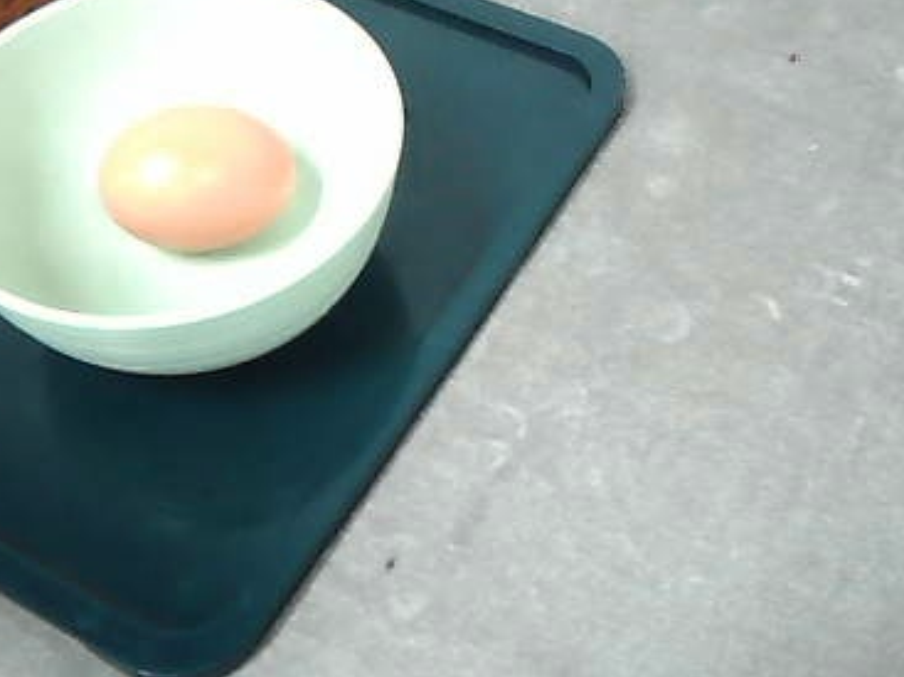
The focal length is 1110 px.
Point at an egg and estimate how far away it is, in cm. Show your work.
Location: (193, 176)
Opposite edges: (99, 179), (294, 179)
Size in pixels = 294 - 99 = 195 px
True size ≈ 5.9 cm
Distance from the camera = focal length × true size / size in pixels = 1110 × 5.9 / 195 = 33.6 cm
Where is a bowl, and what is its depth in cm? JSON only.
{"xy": [25, 119], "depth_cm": 33.8}
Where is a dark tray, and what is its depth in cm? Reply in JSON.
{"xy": [156, 513], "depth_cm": 31.6}
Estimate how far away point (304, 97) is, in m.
0.345
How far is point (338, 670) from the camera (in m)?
0.296
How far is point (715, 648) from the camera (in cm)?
29.5
